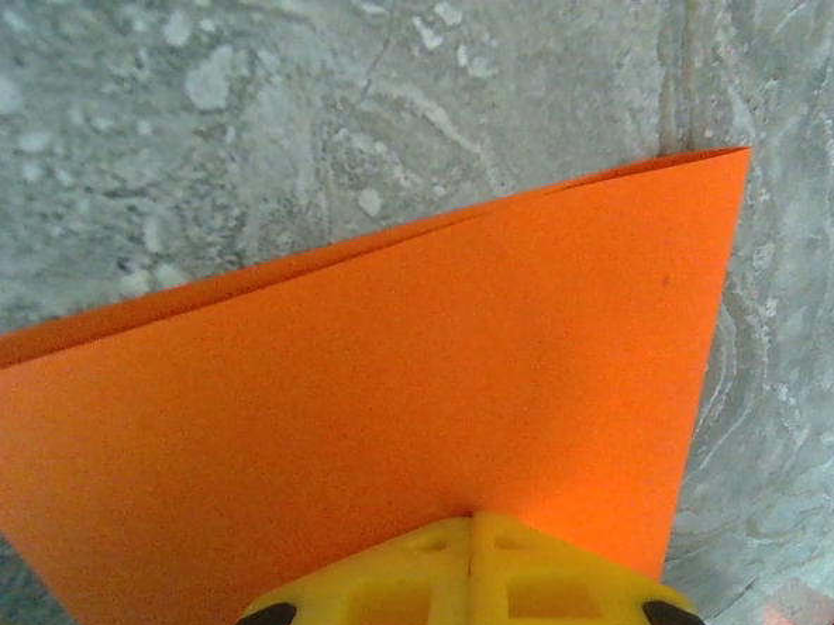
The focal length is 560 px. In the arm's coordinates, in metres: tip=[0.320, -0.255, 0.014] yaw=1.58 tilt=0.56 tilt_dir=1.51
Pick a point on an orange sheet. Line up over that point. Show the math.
Orange sheet: at (214, 437)
Going straight down, the gripper lands at: (464, 544)
Offset right in the image ≈ -0.033 m
Offset up in the image ≈ 0.037 m
Image right, in the arm's axes = (cos(yaw), sin(yaw)) = (cos(1.58), sin(1.58)) = (-0.009, 1.000)
Image up, in the arm's axes = (-sin(yaw), cos(yaw)) = (-1.000, -0.009)
Move = offset right × image right + offset up × image up = -0.033 × (-0.009, 1.000) + 0.037 × (-1.000, -0.009) = (-0.037, -0.033) m
Goal = tip + move = (0.320, -0.255) + (-0.037, -0.033) = (0.283, -0.288) m
Length of the move = √((-0.037)² + (-0.033)²) = 0.050 m
Lined up before the move (within 0.02 m)? 0.050 ≥ 0.02, so no
